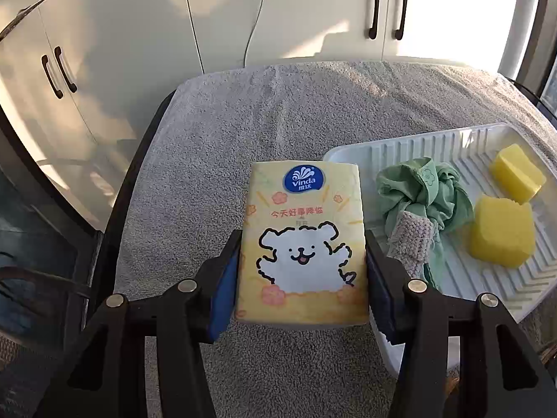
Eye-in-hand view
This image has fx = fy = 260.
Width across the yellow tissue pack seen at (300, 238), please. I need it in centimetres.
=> 5.1 centimetres.
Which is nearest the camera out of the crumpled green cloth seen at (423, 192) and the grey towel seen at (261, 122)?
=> The crumpled green cloth.
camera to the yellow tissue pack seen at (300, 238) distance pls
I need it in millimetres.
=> 100 millimetres.
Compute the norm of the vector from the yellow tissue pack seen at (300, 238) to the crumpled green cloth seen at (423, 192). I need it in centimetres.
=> 12.1 centimetres.
